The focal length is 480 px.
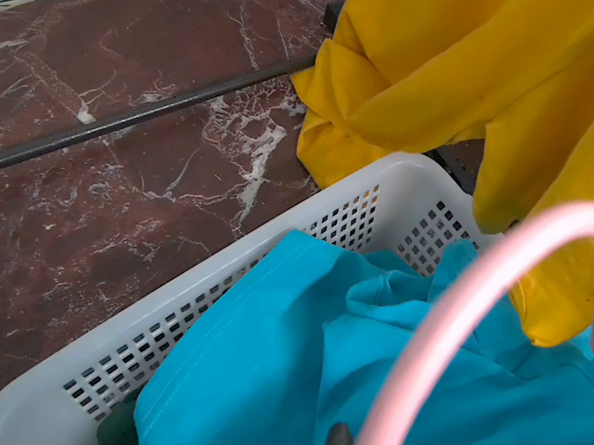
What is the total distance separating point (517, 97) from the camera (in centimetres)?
24.5

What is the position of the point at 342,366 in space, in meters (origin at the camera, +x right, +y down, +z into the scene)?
(0.029, 0.079, 0.292)

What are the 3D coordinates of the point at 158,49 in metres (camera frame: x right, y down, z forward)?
(-0.146, -0.178, 0.524)

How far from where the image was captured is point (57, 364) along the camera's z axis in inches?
11.65

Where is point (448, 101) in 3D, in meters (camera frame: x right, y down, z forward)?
(0.102, -0.076, 0.302)

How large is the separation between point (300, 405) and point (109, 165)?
0.278m

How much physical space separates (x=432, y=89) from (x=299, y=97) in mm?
217

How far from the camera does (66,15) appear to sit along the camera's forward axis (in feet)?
1.723

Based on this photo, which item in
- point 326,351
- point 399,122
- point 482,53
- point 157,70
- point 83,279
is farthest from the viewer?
point 157,70

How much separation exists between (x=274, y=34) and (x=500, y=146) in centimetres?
36.7

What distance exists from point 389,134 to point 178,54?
27.1 centimetres

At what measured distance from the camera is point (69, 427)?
0.326m

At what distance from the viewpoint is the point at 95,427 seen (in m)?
0.347

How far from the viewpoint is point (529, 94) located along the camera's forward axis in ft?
0.781

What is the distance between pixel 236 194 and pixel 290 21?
233mm

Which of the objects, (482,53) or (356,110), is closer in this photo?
(482,53)

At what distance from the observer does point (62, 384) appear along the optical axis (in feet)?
0.993

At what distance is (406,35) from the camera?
379 millimetres

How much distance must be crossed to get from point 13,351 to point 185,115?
23.6cm

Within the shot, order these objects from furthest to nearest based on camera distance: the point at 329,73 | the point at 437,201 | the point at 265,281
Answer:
the point at 329,73
the point at 437,201
the point at 265,281

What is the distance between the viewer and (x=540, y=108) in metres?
0.234

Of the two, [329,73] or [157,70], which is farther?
[157,70]

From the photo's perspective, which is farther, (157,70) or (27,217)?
(157,70)
